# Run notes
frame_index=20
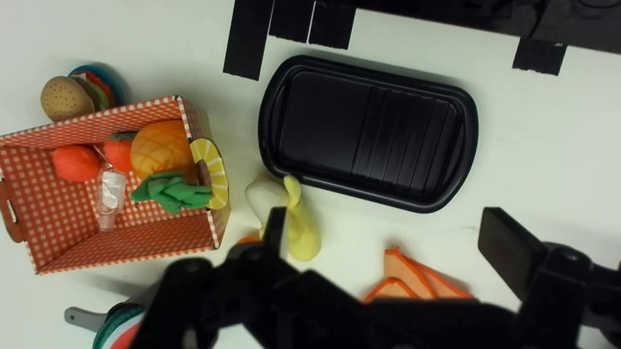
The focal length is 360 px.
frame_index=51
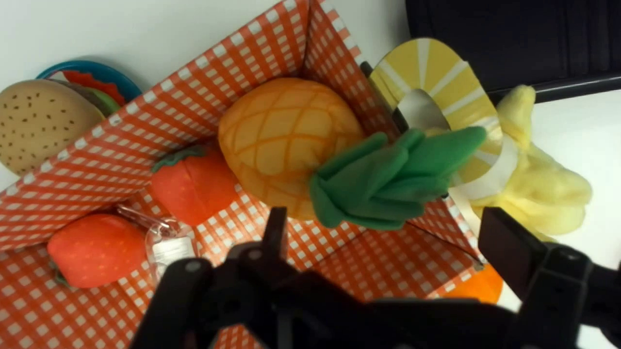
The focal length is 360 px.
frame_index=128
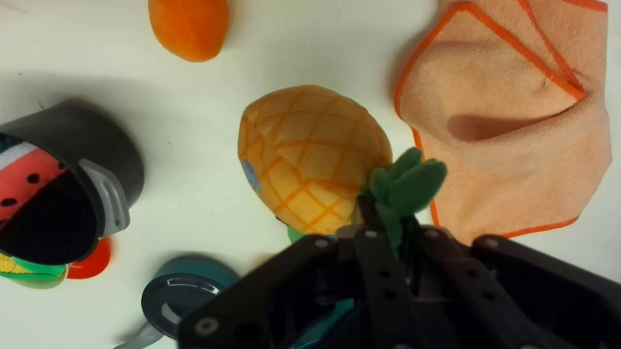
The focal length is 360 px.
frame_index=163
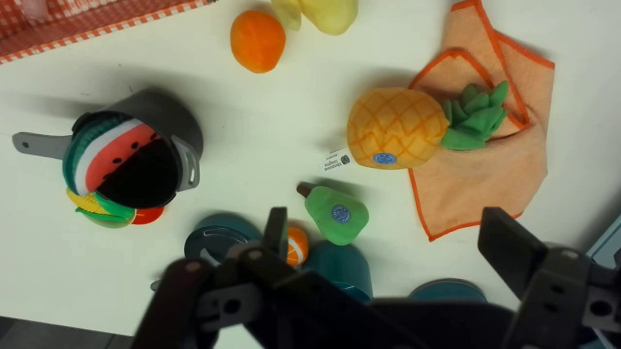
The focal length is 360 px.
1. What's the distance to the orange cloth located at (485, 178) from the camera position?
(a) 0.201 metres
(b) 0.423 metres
(b)
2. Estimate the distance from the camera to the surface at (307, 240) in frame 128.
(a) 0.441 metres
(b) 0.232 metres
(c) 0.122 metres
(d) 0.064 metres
(c)
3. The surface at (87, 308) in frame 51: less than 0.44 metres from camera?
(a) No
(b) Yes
(b)
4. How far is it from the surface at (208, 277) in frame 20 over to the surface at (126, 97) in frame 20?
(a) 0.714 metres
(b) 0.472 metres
(b)
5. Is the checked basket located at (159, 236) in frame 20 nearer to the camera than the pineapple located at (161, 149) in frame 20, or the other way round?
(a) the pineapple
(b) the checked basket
(a)
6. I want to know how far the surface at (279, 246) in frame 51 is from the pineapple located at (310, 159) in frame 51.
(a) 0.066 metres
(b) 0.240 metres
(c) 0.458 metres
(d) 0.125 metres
(a)
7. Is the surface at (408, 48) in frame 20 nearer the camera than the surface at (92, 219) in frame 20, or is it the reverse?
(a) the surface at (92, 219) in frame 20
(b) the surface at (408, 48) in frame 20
(b)
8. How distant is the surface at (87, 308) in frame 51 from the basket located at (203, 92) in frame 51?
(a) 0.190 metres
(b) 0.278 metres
(a)
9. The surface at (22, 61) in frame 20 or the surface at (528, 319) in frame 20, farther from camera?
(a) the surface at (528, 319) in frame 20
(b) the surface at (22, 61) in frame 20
(b)
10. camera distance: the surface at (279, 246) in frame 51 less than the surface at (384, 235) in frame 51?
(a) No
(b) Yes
(b)
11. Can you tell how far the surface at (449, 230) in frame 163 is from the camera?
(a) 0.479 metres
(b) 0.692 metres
(a)
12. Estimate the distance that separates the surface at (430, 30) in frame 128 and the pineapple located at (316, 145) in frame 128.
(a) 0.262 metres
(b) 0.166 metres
(b)
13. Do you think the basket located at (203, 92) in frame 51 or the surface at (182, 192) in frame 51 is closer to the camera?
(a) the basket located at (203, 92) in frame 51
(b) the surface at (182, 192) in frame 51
(a)
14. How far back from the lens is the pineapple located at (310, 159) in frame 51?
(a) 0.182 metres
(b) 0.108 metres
(a)
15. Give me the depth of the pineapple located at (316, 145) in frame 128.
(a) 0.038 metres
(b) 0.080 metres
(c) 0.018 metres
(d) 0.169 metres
(d)
